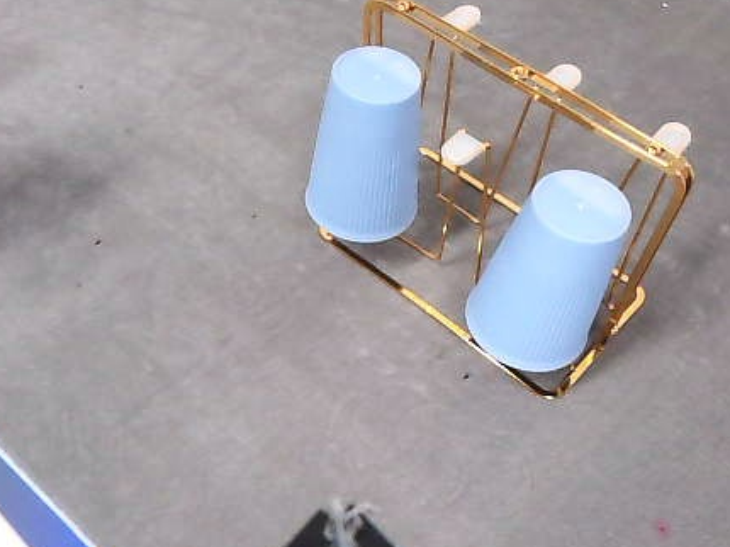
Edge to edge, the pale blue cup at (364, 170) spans 65mm.
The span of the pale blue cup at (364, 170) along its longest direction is 123mm.
